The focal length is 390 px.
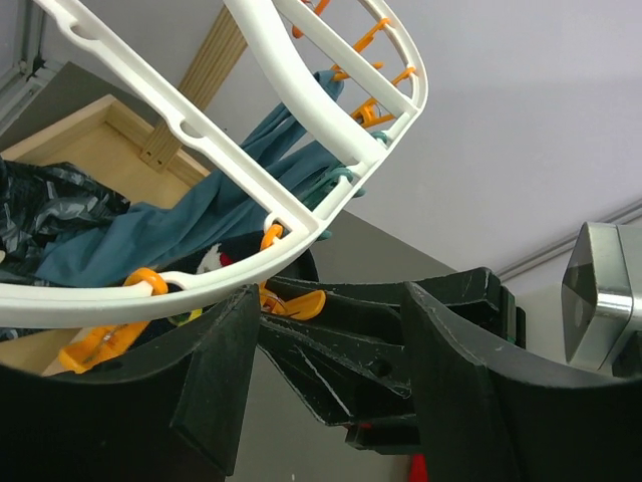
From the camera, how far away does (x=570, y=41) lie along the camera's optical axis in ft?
2.05

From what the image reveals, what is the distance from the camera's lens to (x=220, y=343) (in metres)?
0.10

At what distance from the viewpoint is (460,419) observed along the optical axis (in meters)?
0.08

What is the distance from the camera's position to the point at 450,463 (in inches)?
3.43

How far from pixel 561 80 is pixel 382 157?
633 millimetres

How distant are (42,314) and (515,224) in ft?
3.39

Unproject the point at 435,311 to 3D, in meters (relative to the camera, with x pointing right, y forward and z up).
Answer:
(0.031, 0.111, -0.020)

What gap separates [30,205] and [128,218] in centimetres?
10.9

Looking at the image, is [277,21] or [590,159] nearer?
[277,21]

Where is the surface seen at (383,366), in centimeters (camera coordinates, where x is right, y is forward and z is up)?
(2.4, 16.5, -5.3)

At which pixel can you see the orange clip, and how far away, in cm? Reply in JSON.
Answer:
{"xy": [301, 302], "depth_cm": 19.4}

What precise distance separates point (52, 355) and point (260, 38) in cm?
45.5

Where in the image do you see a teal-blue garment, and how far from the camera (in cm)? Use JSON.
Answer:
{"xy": [201, 217], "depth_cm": 49.0}

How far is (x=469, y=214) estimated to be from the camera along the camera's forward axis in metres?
0.96

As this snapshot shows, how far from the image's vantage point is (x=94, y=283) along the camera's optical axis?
49.5 centimetres

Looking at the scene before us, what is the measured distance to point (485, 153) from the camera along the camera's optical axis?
0.81m

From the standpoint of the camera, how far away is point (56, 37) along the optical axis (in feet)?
2.19

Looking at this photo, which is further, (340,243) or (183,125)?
(340,243)

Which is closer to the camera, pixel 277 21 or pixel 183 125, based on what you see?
pixel 183 125
